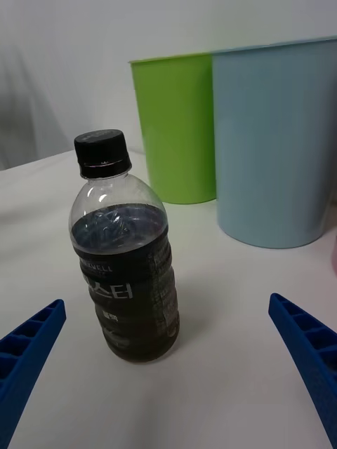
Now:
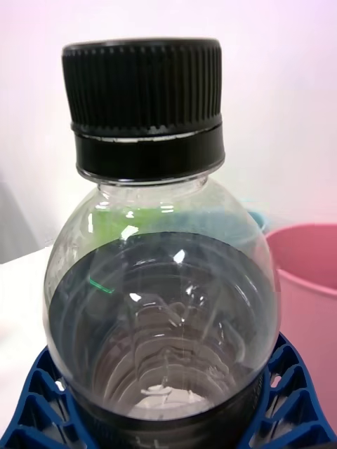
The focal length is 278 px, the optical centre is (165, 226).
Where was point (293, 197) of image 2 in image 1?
out of view
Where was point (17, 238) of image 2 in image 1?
[53, 149]
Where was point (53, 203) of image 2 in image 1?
[88, 97]
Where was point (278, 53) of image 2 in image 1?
out of view
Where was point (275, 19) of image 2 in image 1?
out of view
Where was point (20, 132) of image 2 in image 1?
[48, 9]
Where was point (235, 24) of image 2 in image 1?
out of view
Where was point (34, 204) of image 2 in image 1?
[68, 103]
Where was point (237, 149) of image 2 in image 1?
out of view
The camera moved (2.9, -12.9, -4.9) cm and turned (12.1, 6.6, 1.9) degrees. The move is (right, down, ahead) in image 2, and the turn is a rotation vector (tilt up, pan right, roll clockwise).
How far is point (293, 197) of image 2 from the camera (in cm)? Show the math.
In image 1: out of view, so can't triangulate
Depth ≈ 39.9 cm
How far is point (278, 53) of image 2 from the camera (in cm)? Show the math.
In image 1: out of view, so can't triangulate
Depth ≈ 35.4 cm
